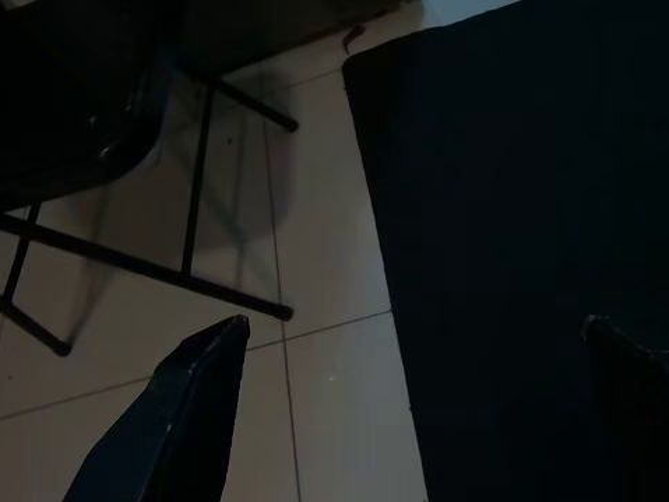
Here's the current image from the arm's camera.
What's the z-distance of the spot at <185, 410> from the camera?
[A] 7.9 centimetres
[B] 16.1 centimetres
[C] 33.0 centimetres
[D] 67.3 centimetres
[A] 7.9 centimetres
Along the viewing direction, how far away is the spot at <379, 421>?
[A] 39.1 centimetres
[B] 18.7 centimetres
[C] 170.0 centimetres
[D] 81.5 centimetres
[D] 81.5 centimetres
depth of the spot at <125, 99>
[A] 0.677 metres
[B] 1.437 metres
[A] 0.677 metres
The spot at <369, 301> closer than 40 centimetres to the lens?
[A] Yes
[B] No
[B] No
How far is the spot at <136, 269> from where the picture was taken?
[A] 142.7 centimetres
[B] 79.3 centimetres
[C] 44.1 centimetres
[B] 79.3 centimetres
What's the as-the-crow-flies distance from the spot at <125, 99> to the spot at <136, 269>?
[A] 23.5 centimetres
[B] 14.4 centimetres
[A] 23.5 centimetres
